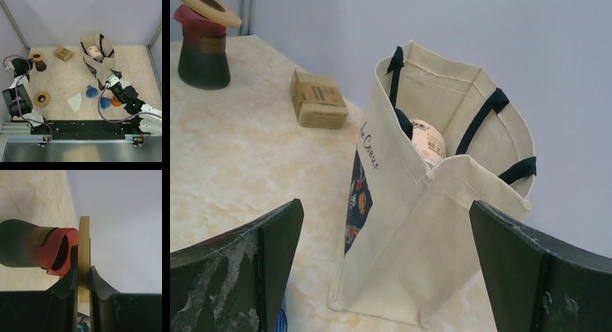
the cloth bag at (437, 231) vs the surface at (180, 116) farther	the surface at (180, 116)
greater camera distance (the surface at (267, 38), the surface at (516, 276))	the surface at (267, 38)
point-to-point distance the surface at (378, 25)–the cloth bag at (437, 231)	514 mm
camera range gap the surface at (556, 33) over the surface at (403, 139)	244 mm
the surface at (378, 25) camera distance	638 mm
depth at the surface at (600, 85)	495 mm
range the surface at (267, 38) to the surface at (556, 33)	726 mm
